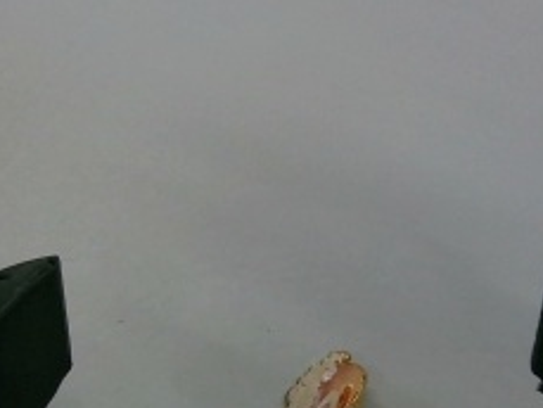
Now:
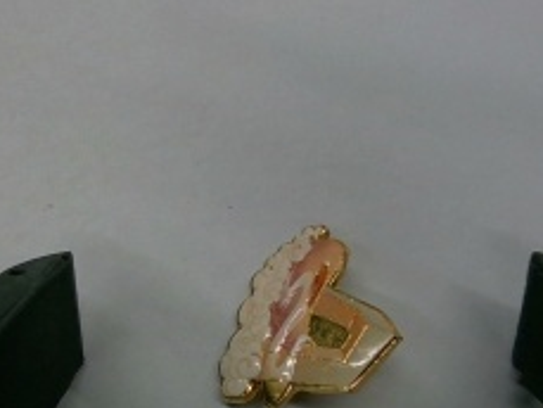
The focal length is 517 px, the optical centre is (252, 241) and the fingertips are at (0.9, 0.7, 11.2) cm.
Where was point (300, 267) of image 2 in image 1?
[328, 386]
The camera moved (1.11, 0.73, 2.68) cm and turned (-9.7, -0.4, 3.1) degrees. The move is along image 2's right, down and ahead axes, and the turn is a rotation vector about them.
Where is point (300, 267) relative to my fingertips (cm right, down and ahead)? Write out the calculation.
Match in image 1: (328, 386)
Lens distortion: small
Corrected for the turn = (328, 386) rotated by (9.7, 0.4, -3.1) degrees = (334, 291)
Parallax in x = 334 - 300 = 34 px
Pixels from centre = 334 - 252 = 82 px
Depth = (focal length × move right - pixels from centre × move ahead) / parallax = (517 × 1.11 - 82 × 2.68) / 34 = (573.87 - 219.76) / 34 = 354.11 / 34 = 10.4 cm
Right of the camera = (x - centre x) × depth / focal length = (300 - 252) × 10.4 / 517 = 1.0 cm
Down from the camera = (y - centre y) × depth / focal length = (267 - 241) × 10.4 / 517 = 0.5 cm
From the fingertips = (right, down, depth) - fingertips = (1.0, 0.5, 10.4) - (0.9, 0.7, 11.2) = (0.1, -0.2, -0.8) cm
Between the fingers? yes
